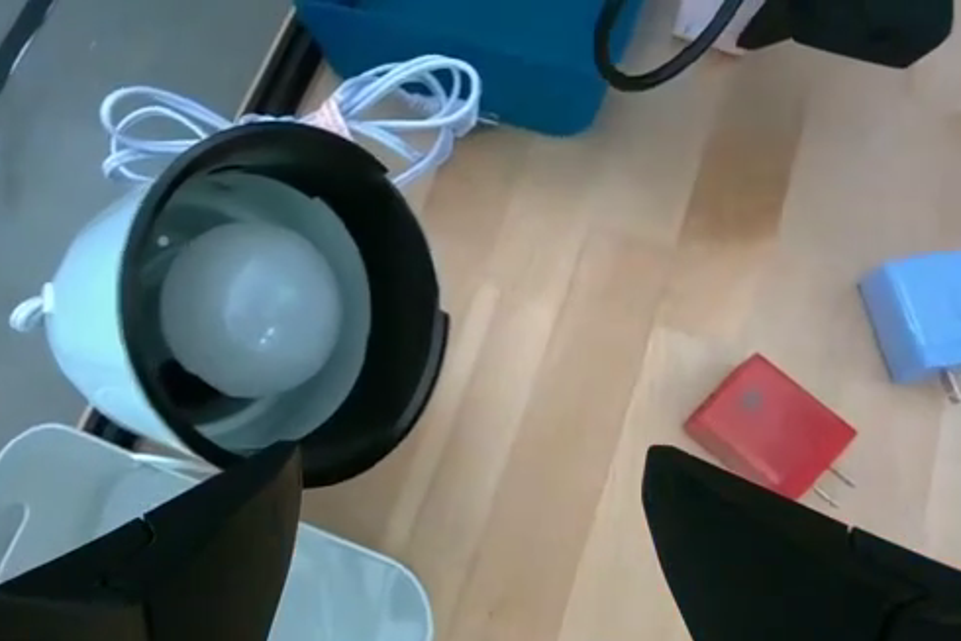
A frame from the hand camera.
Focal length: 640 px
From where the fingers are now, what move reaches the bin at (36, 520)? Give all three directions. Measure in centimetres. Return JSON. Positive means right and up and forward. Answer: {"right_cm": -18.5, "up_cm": -11.5, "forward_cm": 15.2}
